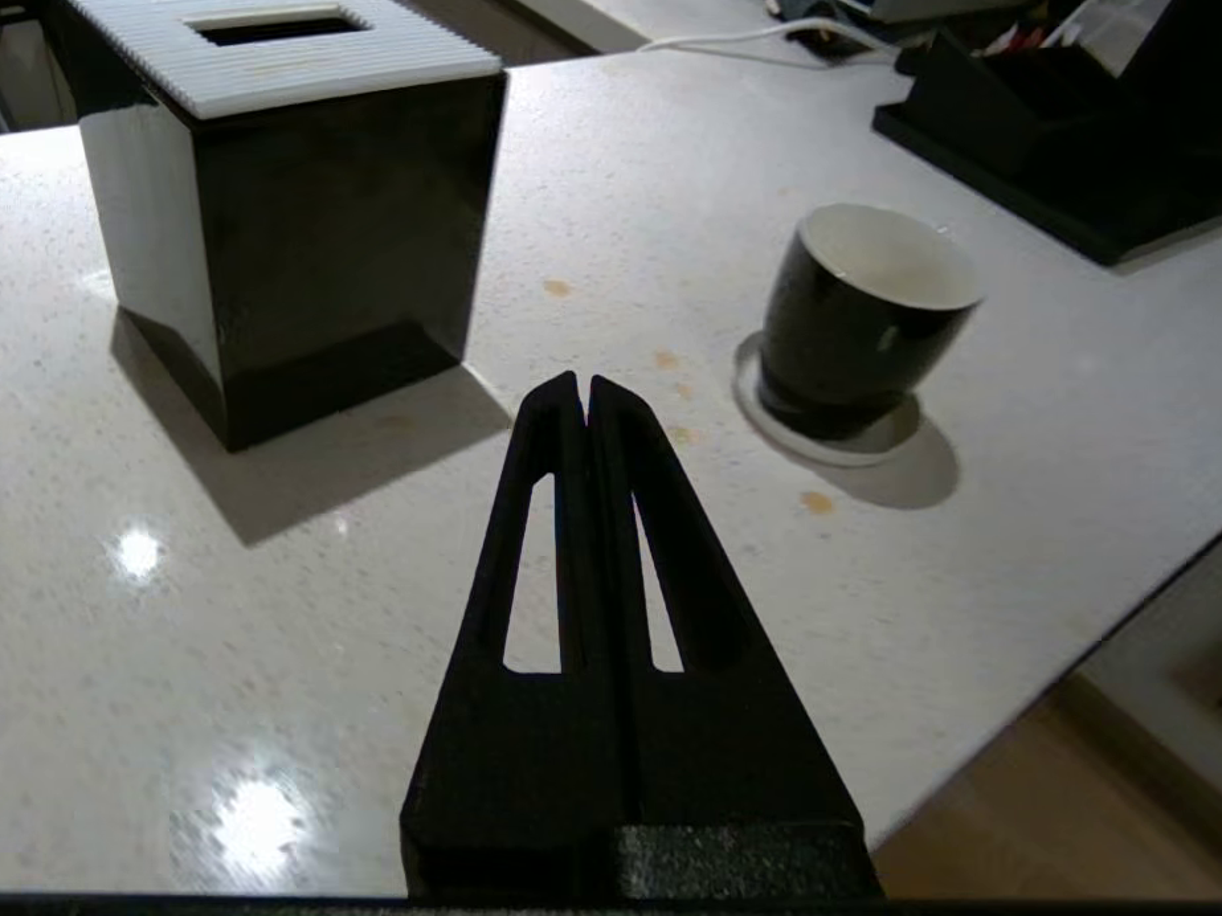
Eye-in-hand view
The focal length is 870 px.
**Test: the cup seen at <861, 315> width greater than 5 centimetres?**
Yes

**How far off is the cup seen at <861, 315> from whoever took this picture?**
38.7 centimetres

